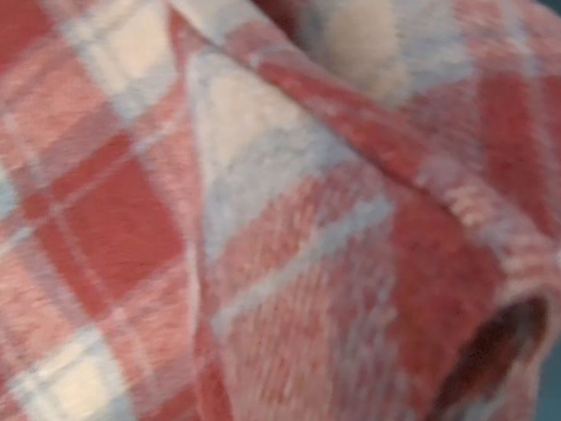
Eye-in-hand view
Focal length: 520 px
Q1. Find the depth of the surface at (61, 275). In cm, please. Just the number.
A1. 21.3

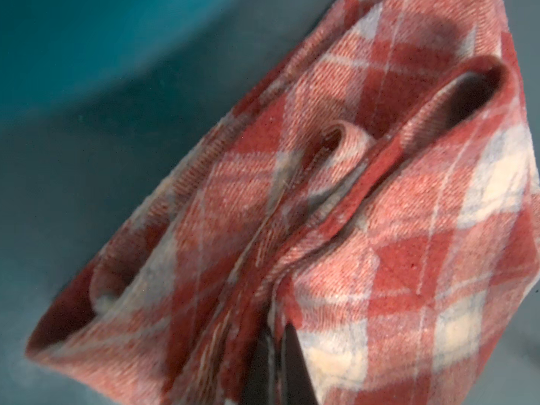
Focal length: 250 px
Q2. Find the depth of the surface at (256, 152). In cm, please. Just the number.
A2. 10.0

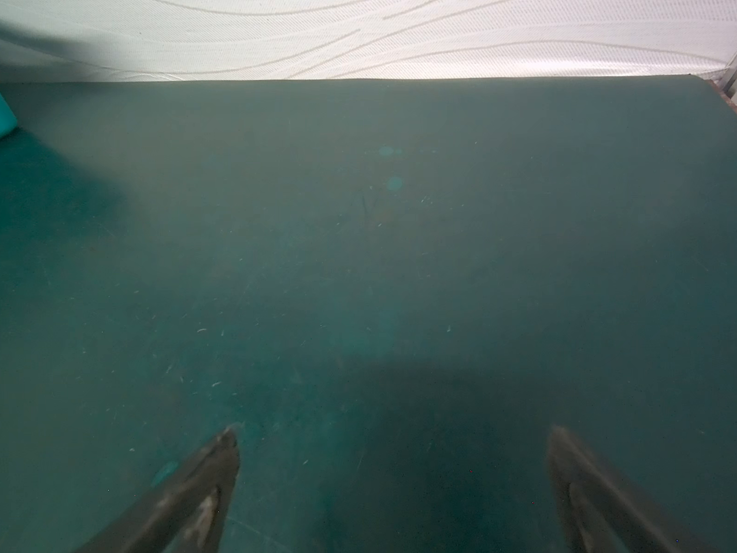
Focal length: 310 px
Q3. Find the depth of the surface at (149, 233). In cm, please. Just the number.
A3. 25.7

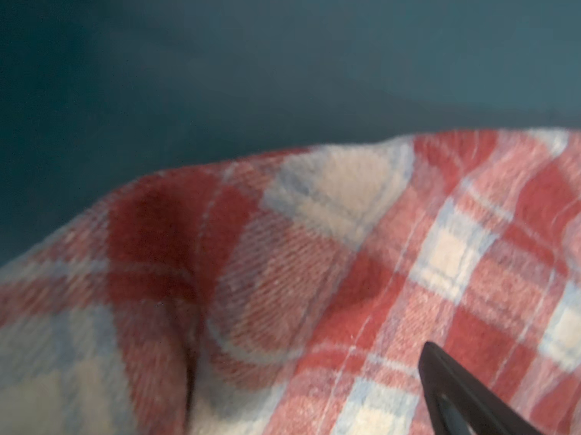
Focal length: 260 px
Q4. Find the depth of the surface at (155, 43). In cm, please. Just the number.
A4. 9.0

